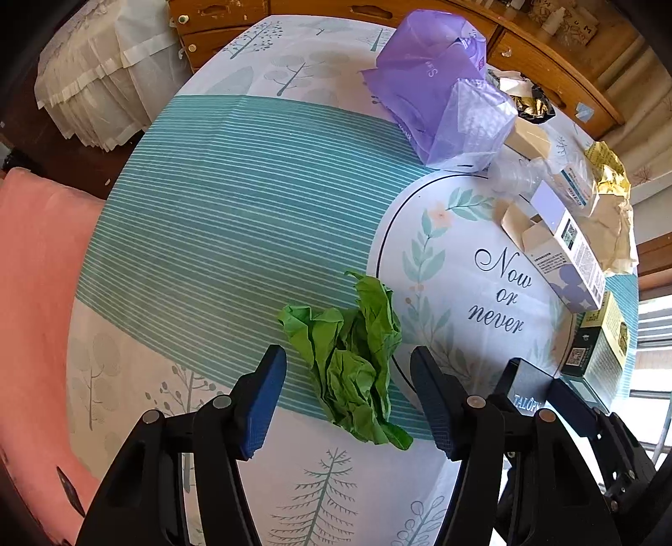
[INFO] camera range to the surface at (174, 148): 166 mm
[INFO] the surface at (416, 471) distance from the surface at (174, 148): 327 mm
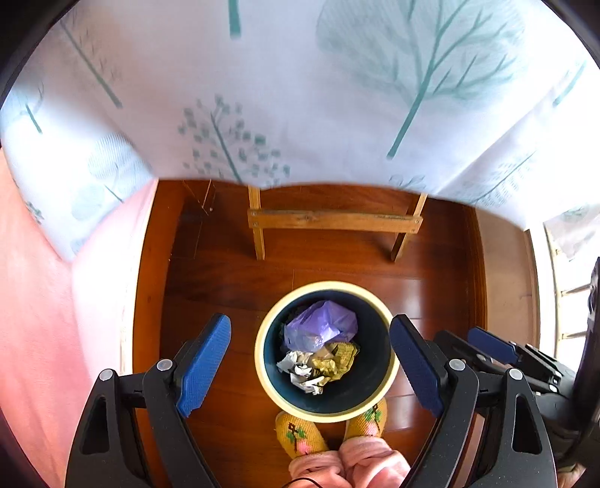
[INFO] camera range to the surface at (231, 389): 550 mm
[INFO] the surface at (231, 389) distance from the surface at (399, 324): 626 mm
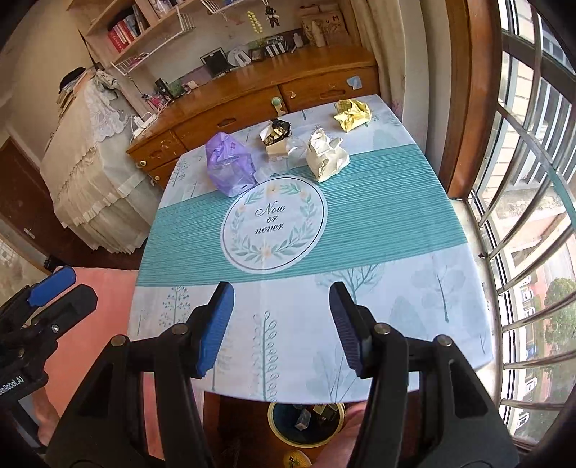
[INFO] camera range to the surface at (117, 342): 61 mm
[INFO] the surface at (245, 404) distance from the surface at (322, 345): 873 mm
